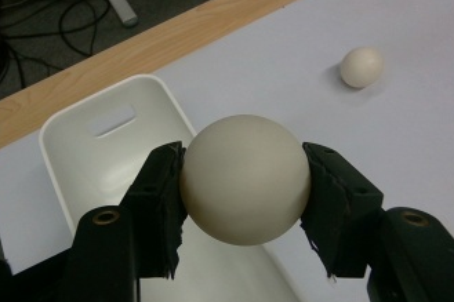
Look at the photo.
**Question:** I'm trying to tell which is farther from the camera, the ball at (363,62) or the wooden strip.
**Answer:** wooden strip

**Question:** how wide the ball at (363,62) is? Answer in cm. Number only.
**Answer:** 4.0

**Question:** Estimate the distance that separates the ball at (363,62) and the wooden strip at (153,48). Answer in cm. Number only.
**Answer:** 26.0

